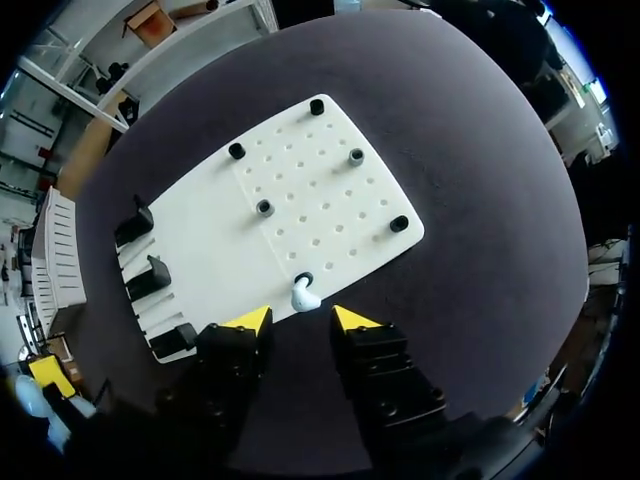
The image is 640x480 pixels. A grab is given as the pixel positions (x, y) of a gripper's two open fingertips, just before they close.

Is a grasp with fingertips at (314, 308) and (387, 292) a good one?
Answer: No

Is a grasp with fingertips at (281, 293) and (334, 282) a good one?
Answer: Yes

